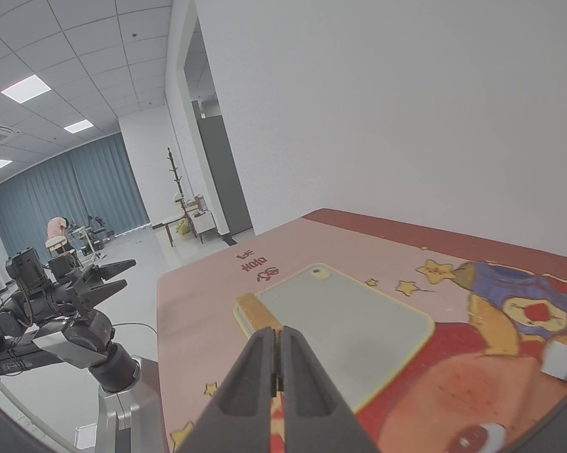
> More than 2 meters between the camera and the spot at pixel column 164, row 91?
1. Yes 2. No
1
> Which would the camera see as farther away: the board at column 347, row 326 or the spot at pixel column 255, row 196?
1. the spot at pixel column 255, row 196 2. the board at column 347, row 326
1
